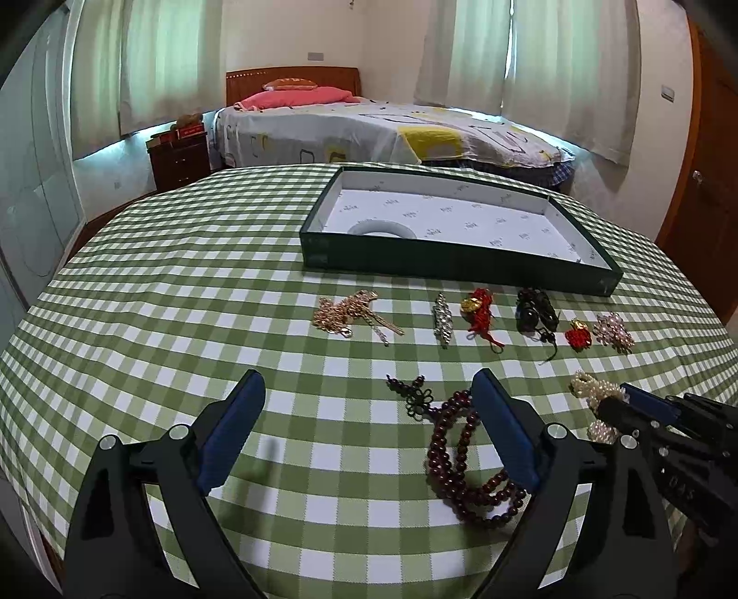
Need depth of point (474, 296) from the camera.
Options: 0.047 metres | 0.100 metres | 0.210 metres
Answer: 0.210 metres
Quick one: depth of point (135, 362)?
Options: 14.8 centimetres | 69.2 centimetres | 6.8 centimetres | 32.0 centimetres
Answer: 14.8 centimetres
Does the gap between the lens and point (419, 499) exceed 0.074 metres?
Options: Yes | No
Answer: Yes
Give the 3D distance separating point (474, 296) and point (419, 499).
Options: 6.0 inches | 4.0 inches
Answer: 6.0 inches
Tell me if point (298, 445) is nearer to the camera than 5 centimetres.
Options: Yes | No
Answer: No
